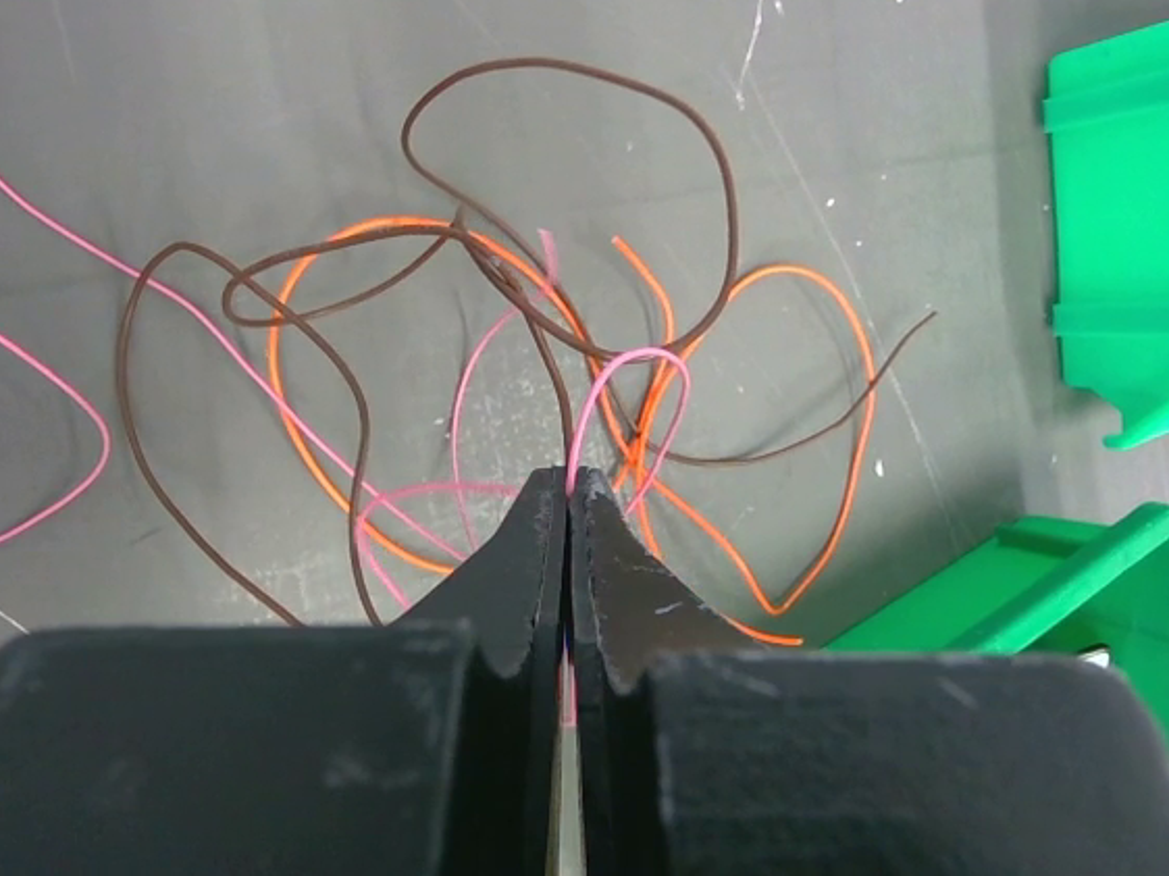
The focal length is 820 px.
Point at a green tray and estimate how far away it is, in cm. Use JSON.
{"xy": [1132, 98], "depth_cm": 32.1}
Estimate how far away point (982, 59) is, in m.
0.34
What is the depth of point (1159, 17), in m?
0.39
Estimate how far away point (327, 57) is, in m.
0.22
